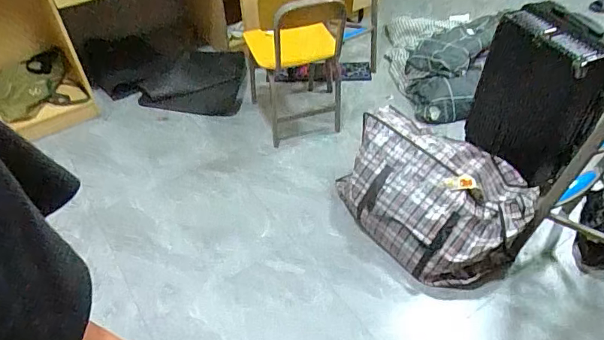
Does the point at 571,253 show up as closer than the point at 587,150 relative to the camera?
No

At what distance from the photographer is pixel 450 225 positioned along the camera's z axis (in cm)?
147.9

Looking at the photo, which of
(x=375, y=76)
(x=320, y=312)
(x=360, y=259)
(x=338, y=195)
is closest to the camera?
(x=320, y=312)

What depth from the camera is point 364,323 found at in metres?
1.46

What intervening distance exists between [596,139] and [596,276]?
2.009 ft

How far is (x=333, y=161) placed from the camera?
6.589 ft

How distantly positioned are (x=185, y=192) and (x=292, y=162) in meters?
0.48

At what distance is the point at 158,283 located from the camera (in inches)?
62.48

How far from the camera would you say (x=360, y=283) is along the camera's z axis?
157.0 centimetres

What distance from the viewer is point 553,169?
1.67 m

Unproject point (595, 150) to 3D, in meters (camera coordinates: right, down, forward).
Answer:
(0.810, -0.053, 1.236)

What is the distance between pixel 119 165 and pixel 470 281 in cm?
150.6

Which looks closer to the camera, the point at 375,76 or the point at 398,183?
the point at 398,183

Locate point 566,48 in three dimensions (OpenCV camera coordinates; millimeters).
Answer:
(898, -411, 1519)

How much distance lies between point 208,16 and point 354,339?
183.0 centimetres

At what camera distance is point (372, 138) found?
5.369ft

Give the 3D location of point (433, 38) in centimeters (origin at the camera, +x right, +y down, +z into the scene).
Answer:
(66.6, -66.3, 226.4)

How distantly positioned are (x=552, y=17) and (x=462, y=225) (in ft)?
2.75

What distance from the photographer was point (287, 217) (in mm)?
1800

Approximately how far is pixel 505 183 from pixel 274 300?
0.91 meters

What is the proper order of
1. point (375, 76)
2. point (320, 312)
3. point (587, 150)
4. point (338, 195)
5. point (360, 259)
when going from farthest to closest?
point (375, 76) → point (338, 195) → point (360, 259) → point (320, 312) → point (587, 150)

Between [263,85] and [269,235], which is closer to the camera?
[269,235]

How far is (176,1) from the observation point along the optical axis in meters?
2.50
